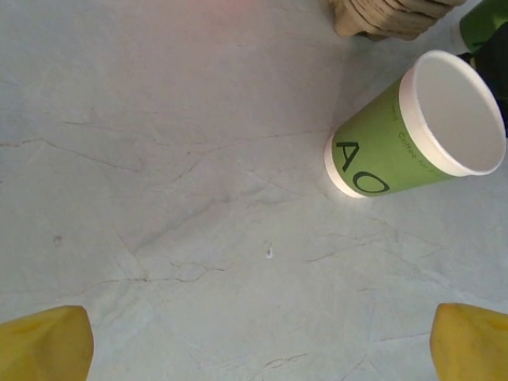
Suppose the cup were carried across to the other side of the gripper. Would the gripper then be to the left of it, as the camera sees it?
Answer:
no
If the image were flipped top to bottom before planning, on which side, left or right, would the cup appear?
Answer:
right
